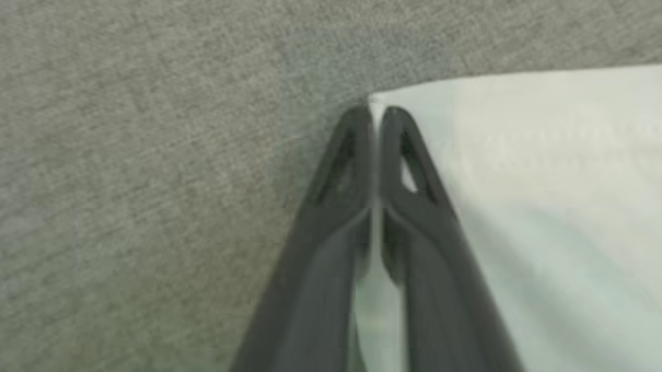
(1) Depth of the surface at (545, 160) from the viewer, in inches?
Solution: 3.8 in
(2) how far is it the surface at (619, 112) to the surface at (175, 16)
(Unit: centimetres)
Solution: 8.6 cm
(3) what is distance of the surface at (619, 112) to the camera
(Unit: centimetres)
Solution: 9.7 cm
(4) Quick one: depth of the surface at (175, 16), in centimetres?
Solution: 9.8 cm
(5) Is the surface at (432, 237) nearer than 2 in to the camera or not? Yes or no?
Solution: no
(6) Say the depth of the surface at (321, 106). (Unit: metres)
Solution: 0.097 m
